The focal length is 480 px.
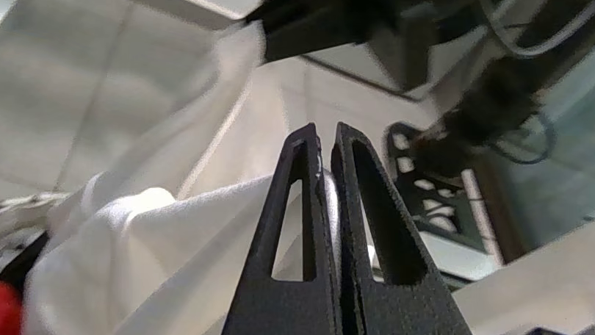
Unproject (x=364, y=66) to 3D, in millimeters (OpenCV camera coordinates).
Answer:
(243, -368, 1741)

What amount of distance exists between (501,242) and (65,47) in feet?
4.489

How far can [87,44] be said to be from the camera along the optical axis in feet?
4.060

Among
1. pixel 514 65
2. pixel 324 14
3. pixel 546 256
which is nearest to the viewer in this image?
pixel 324 14

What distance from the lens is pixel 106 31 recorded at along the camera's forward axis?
1299 millimetres

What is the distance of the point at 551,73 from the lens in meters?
0.591

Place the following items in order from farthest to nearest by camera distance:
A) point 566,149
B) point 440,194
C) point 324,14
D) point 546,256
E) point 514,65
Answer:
point 566,149, point 440,194, point 514,65, point 546,256, point 324,14

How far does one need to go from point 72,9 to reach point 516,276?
4.233 feet

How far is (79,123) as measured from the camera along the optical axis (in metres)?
1.073

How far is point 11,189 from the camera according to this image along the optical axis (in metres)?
0.906

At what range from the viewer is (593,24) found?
0.530m

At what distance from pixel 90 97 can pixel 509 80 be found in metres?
0.934

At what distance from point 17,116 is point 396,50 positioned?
1016 millimetres

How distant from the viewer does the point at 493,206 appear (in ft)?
5.142

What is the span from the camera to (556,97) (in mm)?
1600

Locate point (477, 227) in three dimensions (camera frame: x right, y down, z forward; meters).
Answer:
(0.270, 0.090, 0.724)

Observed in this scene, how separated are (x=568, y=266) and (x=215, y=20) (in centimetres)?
134.1

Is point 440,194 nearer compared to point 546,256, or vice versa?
point 546,256

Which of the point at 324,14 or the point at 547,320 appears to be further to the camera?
the point at 547,320

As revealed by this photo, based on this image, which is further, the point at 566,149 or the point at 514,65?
the point at 566,149

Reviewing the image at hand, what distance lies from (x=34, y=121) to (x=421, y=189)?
0.827 m

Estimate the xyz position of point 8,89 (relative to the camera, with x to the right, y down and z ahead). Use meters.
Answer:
(-0.644, -0.173, 1.034)

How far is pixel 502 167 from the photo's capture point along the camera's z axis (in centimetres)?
164.8
